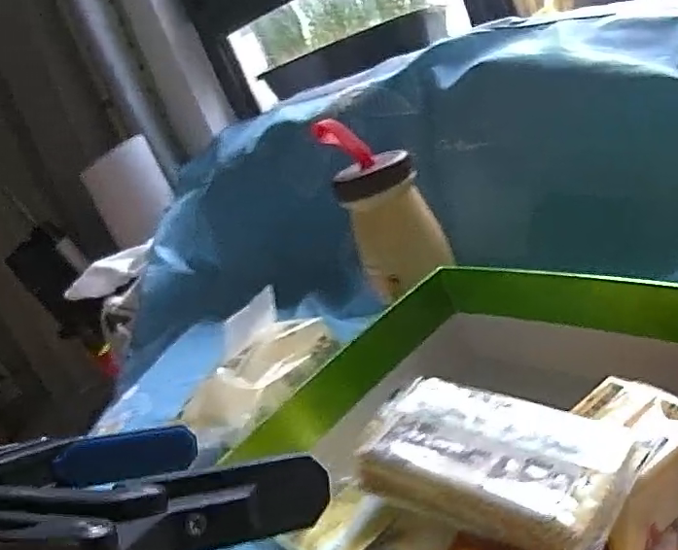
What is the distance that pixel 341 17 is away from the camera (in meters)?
1.320

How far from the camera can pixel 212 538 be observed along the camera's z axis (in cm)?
11.6

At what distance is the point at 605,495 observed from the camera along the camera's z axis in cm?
16.9

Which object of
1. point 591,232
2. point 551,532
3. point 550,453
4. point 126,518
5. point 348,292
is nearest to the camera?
point 126,518

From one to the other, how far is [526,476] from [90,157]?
1.458 meters

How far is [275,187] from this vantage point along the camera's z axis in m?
0.686

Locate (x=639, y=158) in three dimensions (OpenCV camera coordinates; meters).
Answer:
(0.220, -0.101, 0.416)

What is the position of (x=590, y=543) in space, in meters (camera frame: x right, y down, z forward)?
(0.078, 0.083, 0.162)

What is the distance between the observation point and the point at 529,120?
1.574 ft

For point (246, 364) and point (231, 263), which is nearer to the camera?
point (246, 364)

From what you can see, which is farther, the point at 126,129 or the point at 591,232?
the point at 126,129

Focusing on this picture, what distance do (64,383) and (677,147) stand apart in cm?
216.8

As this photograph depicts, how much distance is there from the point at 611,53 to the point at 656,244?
169mm

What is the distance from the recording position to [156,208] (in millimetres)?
1257

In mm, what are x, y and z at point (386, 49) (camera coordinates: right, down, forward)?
(79, -509, 1277)

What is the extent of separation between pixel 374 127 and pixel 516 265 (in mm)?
199

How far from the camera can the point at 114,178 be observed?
1.204 metres

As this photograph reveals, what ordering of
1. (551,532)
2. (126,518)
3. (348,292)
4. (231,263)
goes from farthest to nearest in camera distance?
(231,263)
(348,292)
(551,532)
(126,518)

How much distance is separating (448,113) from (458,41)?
3.60 inches

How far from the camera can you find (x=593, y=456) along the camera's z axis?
186 millimetres

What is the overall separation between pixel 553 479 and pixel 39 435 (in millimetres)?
2110

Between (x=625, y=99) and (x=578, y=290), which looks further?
(x=625, y=99)

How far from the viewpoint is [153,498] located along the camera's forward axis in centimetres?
10.8
